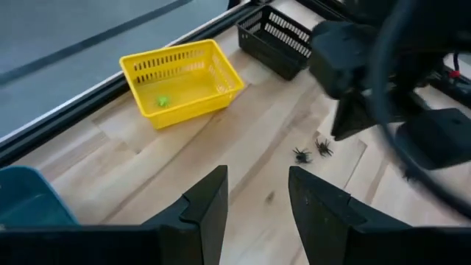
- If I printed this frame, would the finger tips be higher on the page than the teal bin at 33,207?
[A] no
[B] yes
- [B] yes
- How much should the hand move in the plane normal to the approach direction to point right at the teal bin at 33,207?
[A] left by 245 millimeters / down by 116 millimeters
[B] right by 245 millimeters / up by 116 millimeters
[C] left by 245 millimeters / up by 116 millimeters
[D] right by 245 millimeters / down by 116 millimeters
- [A] left by 245 millimeters / down by 116 millimeters
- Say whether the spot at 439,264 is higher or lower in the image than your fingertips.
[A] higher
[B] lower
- [B] lower
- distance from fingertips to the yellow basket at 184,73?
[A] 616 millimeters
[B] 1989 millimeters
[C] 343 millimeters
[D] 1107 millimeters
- [C] 343 millimeters
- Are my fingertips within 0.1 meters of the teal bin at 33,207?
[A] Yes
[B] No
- [B] No
